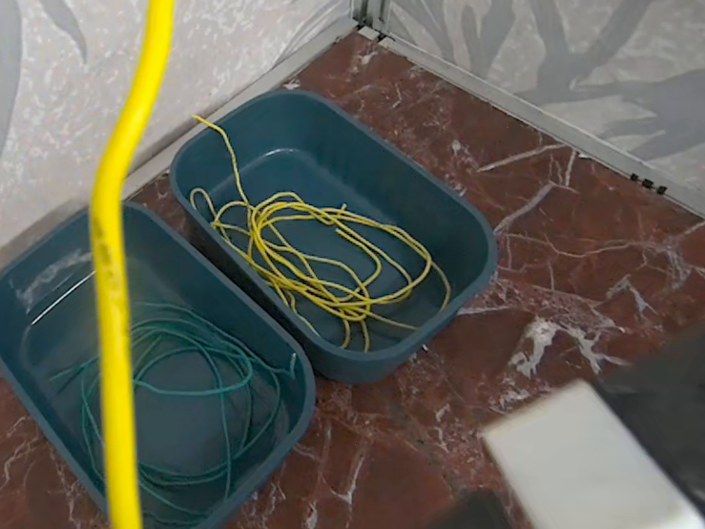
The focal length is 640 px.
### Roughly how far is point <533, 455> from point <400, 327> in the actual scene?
418 millimeters

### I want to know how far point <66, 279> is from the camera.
506 millimeters

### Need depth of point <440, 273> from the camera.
567 millimeters

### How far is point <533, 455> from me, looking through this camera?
122 millimeters

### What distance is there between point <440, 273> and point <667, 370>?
443 millimeters

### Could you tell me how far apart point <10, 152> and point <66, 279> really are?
115 millimeters

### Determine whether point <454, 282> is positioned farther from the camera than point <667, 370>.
yes

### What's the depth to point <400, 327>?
539 millimeters

